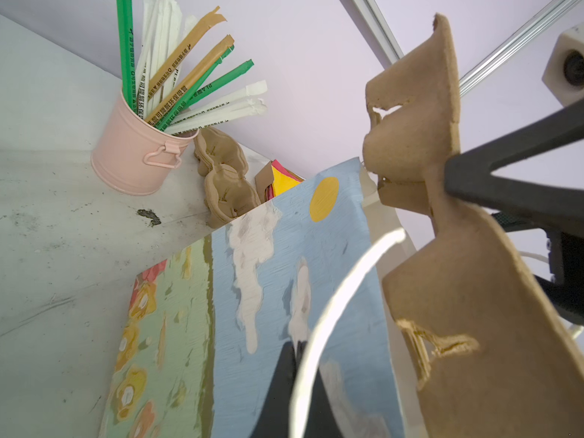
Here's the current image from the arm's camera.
(1) the depth at the spot at pixel (574, 345) in metres?
Solution: 0.064
(2) the depth at the spot at pixel (146, 187) in metres?
Solution: 0.360
(3) the depth at the spot at pixel (260, 216) in metres?
Solution: 0.170
(4) the depth at the spot at pixel (264, 376) in metres?
Solution: 0.128
(5) the depth at the spot at pixel (501, 53) in metres?
Solution: 0.648
(6) the depth at the spot at pixel (244, 92) in metres?
Solution: 0.341
(7) Please estimate how far the spot at pixel (260, 216) lies from the spot at pixel (146, 187). (in metres)
Solution: 0.266
(8) How far does the spot at pixel (471, 161) lie from the point of view of this shot in metres?
Solution: 0.100
